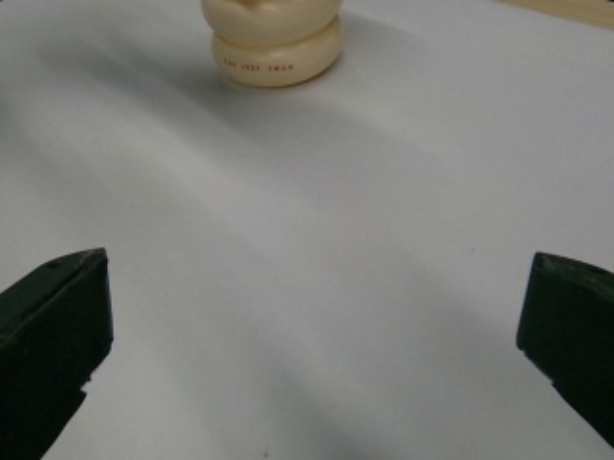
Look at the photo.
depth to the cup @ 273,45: 281 mm
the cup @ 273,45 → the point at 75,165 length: 159 mm
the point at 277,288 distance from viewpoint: 205 mm
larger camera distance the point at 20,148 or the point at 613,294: the point at 20,148
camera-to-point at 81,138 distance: 292 mm
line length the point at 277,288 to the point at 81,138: 199 mm
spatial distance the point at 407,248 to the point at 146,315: 135 mm
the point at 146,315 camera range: 199 mm
